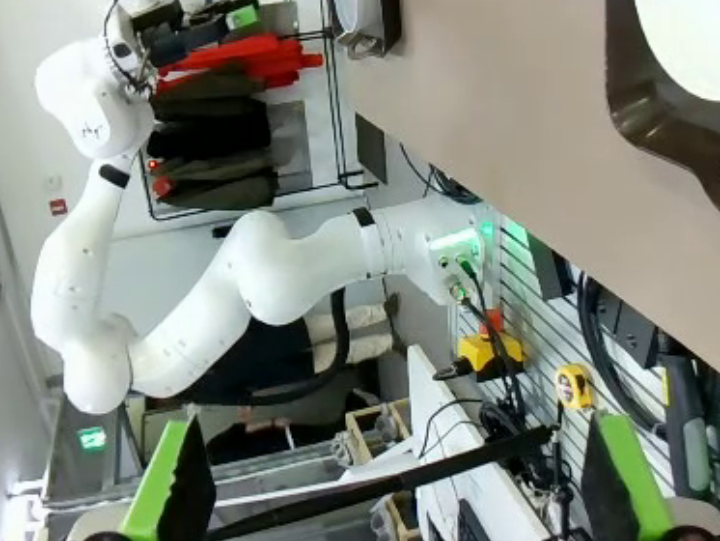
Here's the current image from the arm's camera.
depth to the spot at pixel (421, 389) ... 144 centimeters
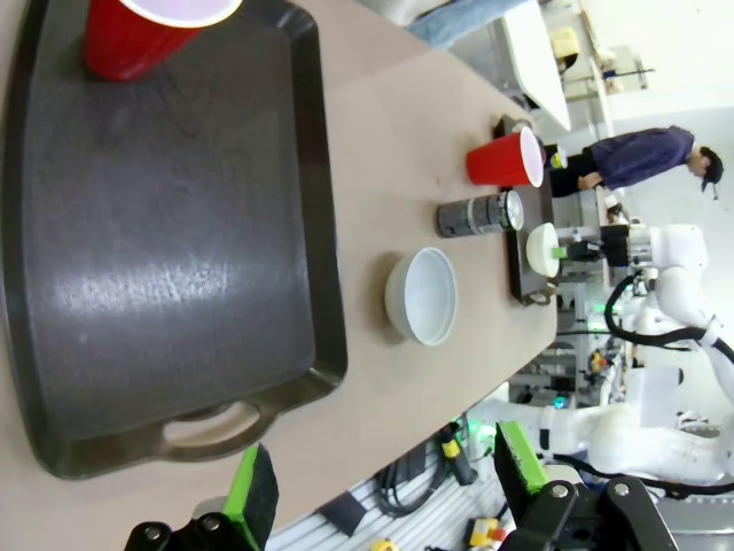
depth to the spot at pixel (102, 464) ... 22 centimeters
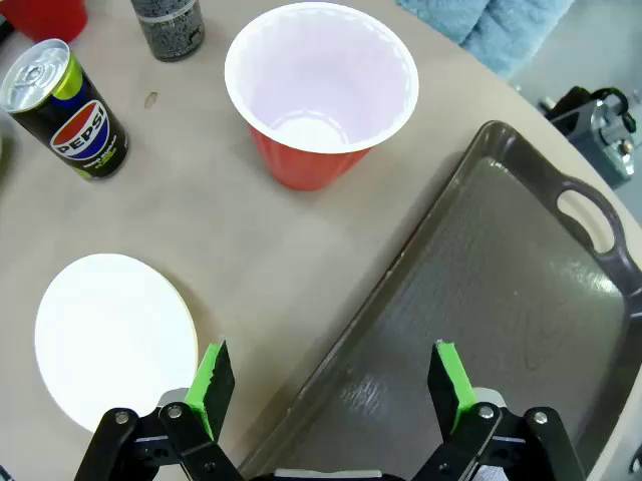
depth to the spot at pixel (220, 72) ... 27 centimeters
